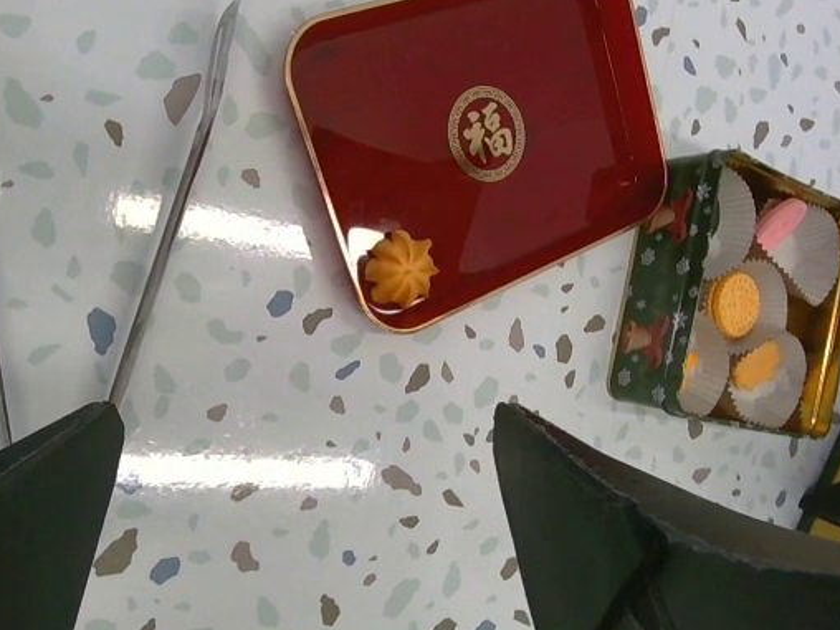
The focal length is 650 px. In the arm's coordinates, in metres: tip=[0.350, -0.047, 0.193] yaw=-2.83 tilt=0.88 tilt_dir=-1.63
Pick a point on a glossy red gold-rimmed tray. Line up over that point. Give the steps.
Glossy red gold-rimmed tray: at (478, 119)
Going straight down, the gripper lands at: (169, 343)
Gap right in the image ≈ 0.177 m
Gap up in the image ≈ 0.125 m
Image right, in the arm's axes = (cos(yaw), sin(yaw)) = (cos(-2.83), sin(-2.83)) = (-0.952, -0.307)
Image up, in the arm's axes = (-sin(yaw), cos(yaw)) = (0.307, -0.952)
Move = gap right × image right + gap up × image up = 0.177 × (-0.952, -0.307) + 0.125 × (0.307, -0.952) = (-0.130, -0.173) m
Goal = tip + move = (0.350, -0.047) + (-0.130, -0.173) = (0.220, -0.220) m
Distance to move = √((-0.130)² + (-0.173)²) = 0.216 m
Lined up already (within 0.02 m)? 0.216 ≥ 0.02, so no
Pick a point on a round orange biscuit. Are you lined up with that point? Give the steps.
Round orange biscuit: at (735, 293)
Going straight down, the gripper lands at: (169, 343)
Gap right in the image ≈ 0.394 m
Gap up in the image ≈ 0.024 m
Image right, in the arm's axes = (cos(yaw), sin(yaw)) = (cos(-2.83), sin(-2.83)) = (-0.952, -0.307)
Image up, in the arm's axes = (-sin(yaw), cos(yaw)) = (0.307, -0.952)
Move = gap right × image right + gap up × image up = 0.394 × (-0.952, -0.307) + 0.024 × (0.307, -0.952) = (-0.368, -0.144) m
Goal = tip + move = (0.350, -0.047) + (-0.368, -0.144) = (-0.018, -0.191) m
Distance to move = √((-0.368)² + (-0.144)²) = 0.395 m
Lined up (within 0.02 m)? 0.395 ≥ 0.02, so no
